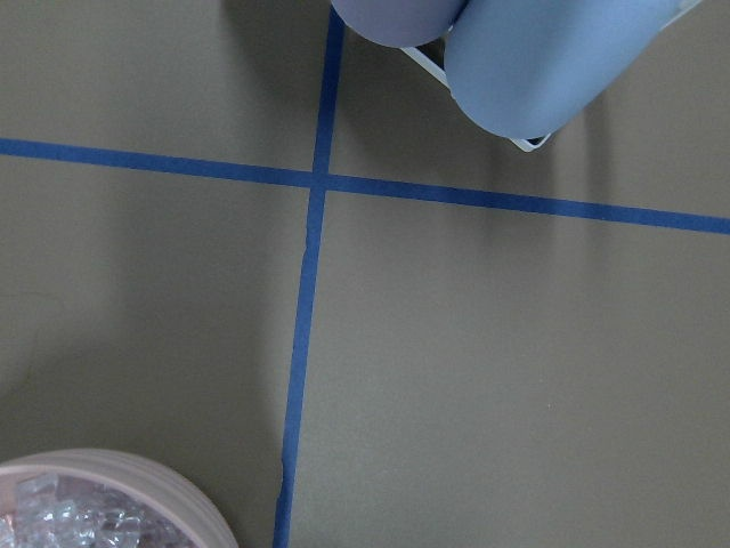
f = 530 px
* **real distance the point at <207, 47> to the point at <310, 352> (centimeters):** 20.0
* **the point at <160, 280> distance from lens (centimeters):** 33.3
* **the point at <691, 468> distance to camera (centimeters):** 34.3
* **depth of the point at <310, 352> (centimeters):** 33.6
